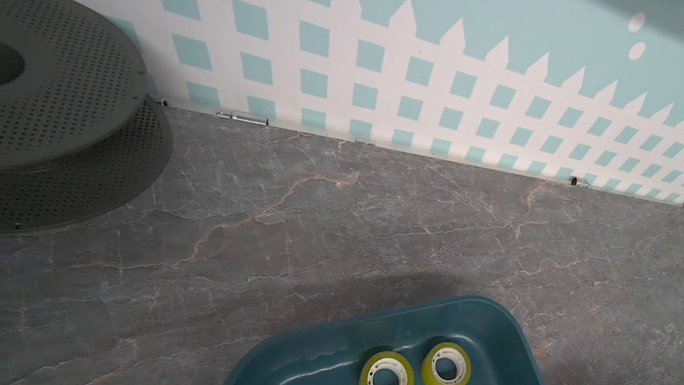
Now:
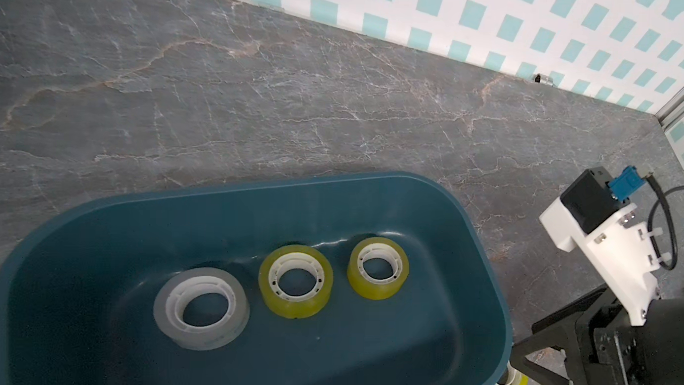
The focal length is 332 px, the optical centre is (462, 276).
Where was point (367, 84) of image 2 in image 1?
[436, 201]
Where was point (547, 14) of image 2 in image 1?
[585, 134]
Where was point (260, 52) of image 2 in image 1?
[358, 181]
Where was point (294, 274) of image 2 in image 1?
[382, 373]
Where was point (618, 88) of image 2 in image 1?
[647, 184]
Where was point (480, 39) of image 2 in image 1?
[526, 153]
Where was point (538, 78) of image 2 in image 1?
[574, 180]
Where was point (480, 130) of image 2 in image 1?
[525, 235]
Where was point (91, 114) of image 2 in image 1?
[245, 244]
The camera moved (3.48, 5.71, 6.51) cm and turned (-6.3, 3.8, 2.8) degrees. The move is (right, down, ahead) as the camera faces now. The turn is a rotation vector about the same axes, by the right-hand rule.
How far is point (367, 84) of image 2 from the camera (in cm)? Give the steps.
Same point in image 1: (436, 201)
Lens distortion: small, but non-square pixels can throw off triangulation
Depth by eye ≈ 36.5 cm
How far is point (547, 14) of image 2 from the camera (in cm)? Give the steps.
Same point in image 1: (585, 134)
Lens distortion: small, but non-square pixels can throw off triangulation
Depth by eye ≈ 46.2 cm
